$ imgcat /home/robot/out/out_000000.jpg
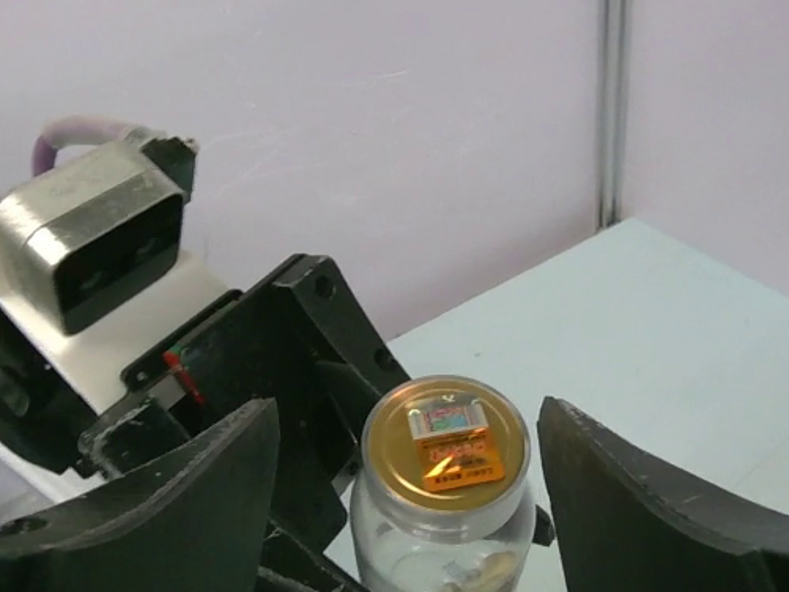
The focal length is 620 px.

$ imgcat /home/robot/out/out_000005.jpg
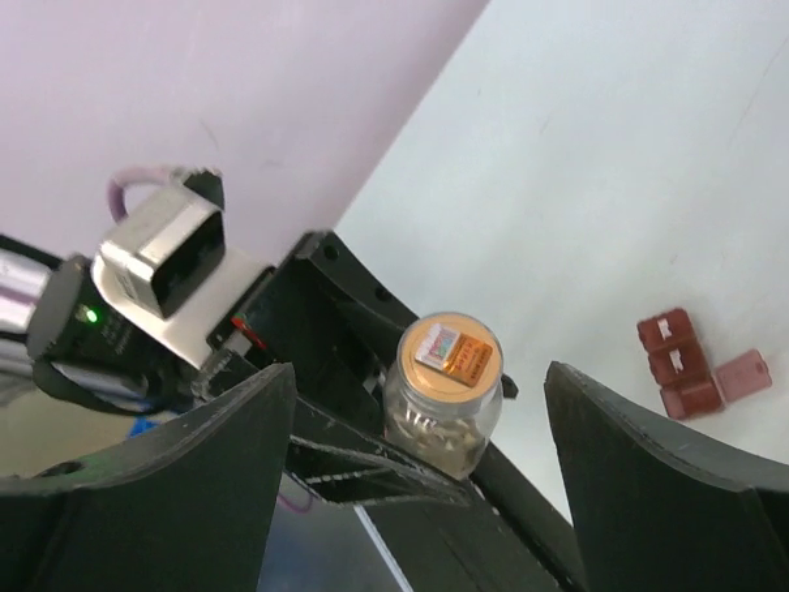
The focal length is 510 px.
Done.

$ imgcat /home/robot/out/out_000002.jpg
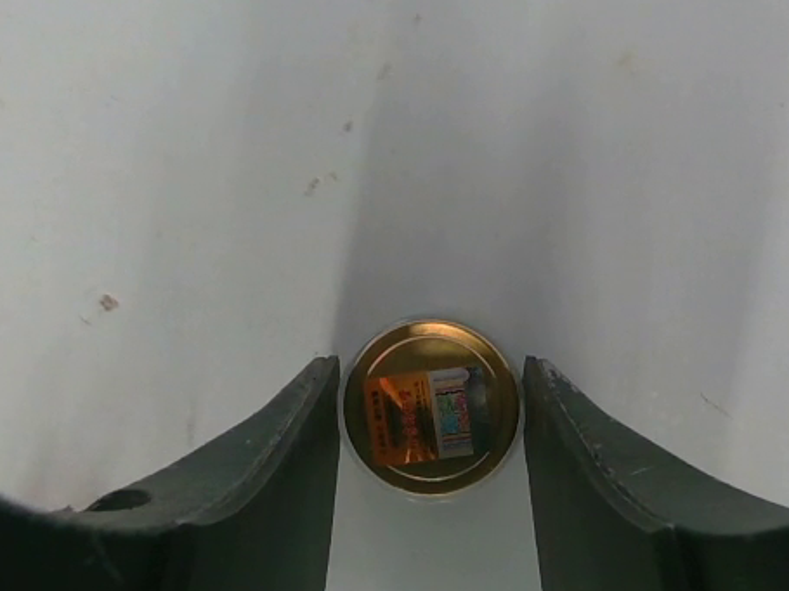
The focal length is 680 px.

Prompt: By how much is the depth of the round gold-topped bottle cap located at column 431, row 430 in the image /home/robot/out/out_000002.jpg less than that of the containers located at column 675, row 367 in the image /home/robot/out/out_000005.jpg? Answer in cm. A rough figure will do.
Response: 25 cm

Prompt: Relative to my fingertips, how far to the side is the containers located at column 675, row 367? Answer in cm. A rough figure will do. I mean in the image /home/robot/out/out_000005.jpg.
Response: Right by 20 cm

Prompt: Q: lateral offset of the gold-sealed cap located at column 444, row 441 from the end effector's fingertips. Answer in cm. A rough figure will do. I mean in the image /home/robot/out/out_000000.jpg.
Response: Right by 1 cm

